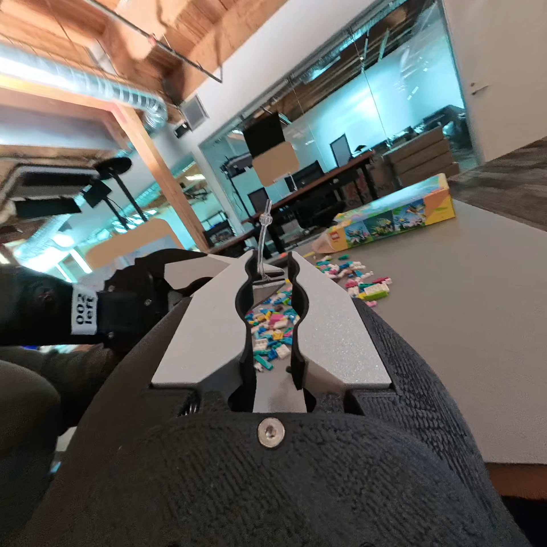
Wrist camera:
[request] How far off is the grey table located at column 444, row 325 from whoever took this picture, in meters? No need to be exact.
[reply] I'd estimate 0.24 m.
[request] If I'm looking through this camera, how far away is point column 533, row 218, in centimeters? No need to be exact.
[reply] Maybe 151 cm.
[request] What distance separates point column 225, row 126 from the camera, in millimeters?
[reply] 3940 mm.
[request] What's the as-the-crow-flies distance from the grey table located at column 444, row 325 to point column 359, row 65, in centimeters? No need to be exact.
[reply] It's about 432 cm.
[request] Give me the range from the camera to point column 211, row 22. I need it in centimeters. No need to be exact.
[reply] That's 319 cm.
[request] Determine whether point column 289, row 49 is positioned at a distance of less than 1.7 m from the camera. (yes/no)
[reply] no
